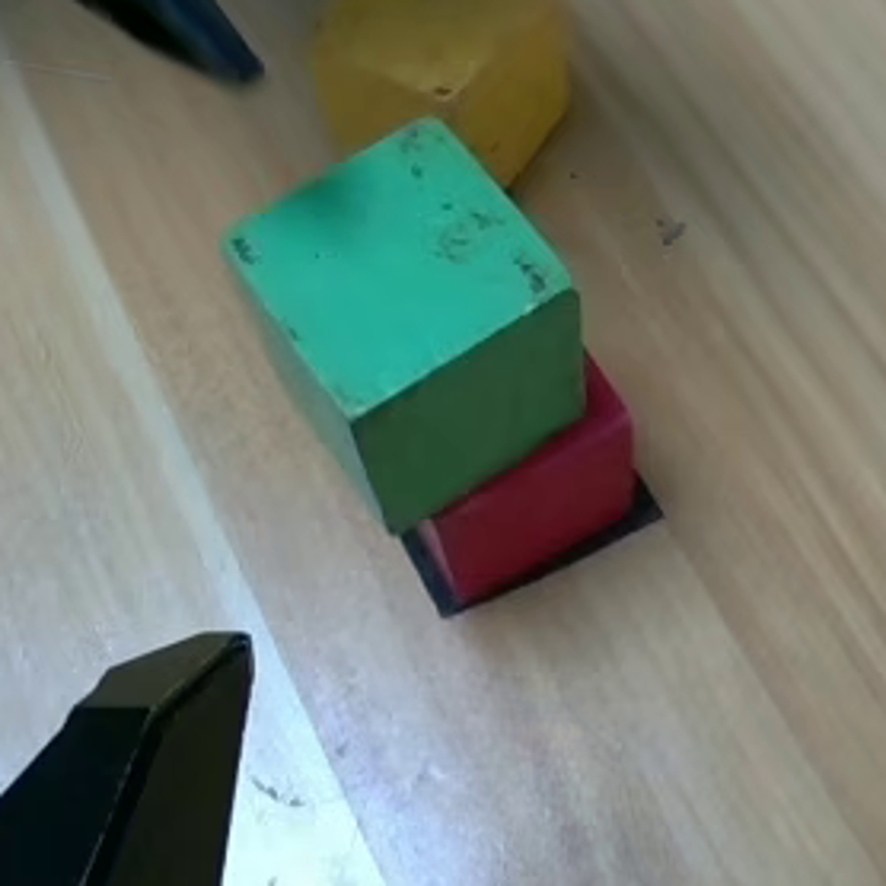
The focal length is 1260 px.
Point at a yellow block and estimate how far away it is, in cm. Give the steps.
Position in the image: (441, 49)
Opposite edges: (319, 22), (572, 76)
Span in the image = √((572 - 319)² + (76 - 22)²) = 259 px
Real span ≈ 5.7 cm
Distance = focal length · real span / span in the image = 1260 · 5.7 / 259 = 27.7 cm
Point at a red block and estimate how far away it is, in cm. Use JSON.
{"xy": [537, 495], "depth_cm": 22.7}
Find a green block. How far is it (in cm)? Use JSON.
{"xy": [409, 313], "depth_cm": 18.8}
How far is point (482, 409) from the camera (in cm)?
20.0
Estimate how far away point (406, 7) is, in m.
0.26
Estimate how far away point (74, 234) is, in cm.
29.6
